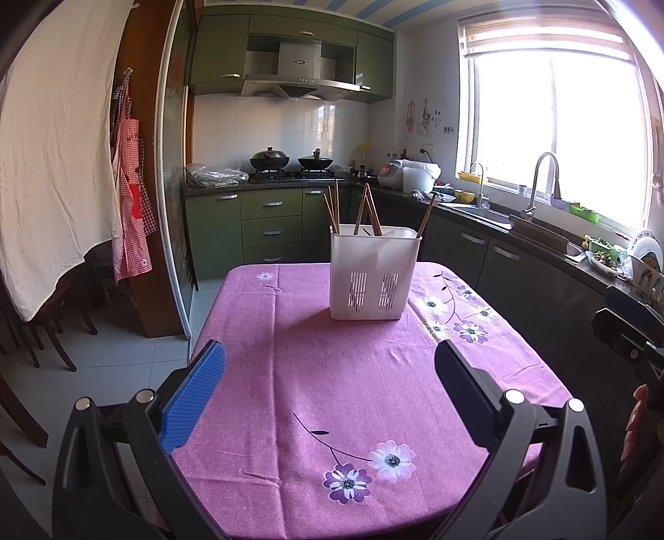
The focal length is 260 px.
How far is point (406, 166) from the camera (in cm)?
148.2
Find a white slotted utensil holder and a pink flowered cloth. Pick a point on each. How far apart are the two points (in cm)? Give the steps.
White slotted utensil holder: pixel (374, 274), depth ≈ 41.0 cm
Pink flowered cloth: pixel (332, 395), depth ≈ 30.2 cm
Gap in the image plane ≈ 16.9 cm
Depth gap = 41.0 − 30.2 = 10.8 cm
Straight-line distance = √(gap in the image plane² + depth gap²) = √(16.9² + 10.8²) = 20.1 cm
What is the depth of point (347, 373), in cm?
33.8
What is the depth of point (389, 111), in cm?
201.8
